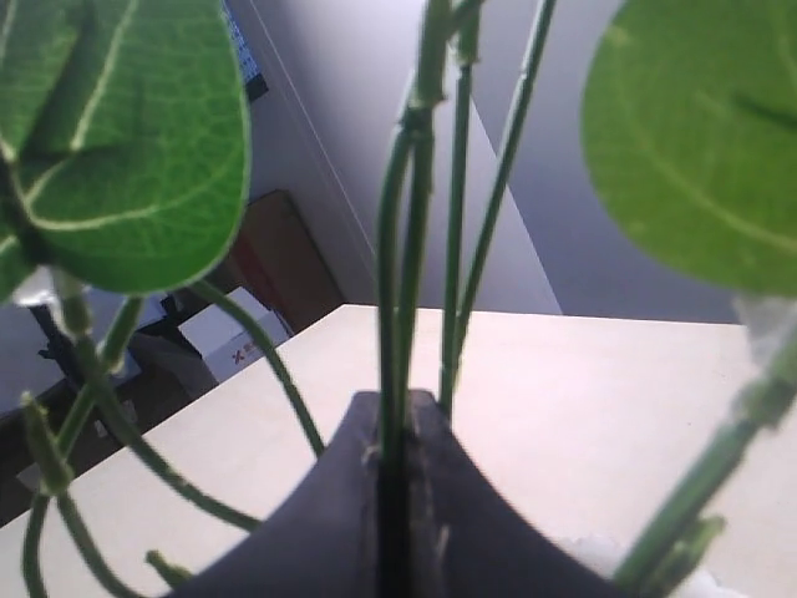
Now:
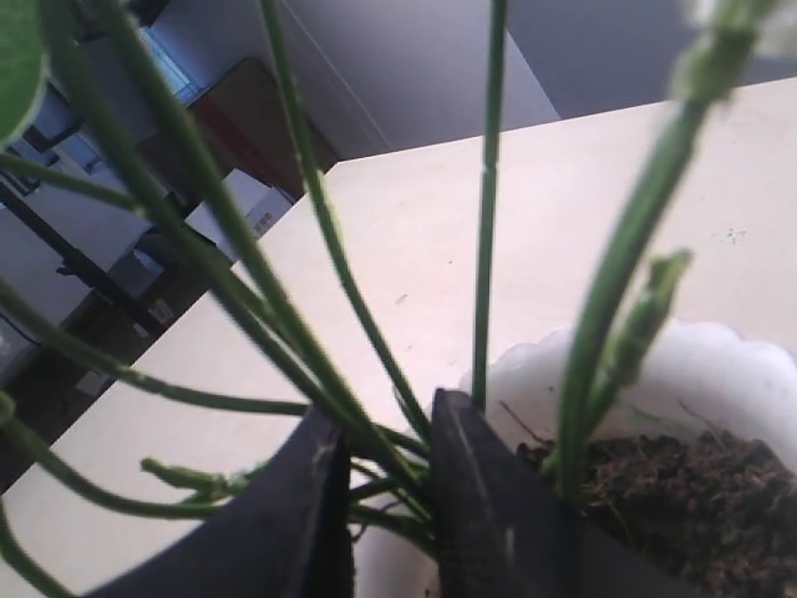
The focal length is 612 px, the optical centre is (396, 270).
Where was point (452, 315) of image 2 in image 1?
hidden
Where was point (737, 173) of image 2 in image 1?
[721, 409]
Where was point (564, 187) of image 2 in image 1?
[557, 382]
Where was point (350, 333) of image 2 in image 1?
hidden
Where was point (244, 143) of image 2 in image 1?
[255, 266]
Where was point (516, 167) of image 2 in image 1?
[513, 351]
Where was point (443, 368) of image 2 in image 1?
hidden
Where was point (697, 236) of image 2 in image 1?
[679, 461]
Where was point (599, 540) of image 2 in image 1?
on the gripper
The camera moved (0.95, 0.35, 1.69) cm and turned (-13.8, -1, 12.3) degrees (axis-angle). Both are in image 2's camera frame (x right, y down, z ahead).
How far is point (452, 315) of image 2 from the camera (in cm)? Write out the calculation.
Match in image 1: hidden, so can't triangulate
Depth ≈ 36.0 cm
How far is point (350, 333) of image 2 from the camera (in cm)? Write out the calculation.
Match in image 1: hidden, so can't triangulate
Depth ≈ 42.1 cm
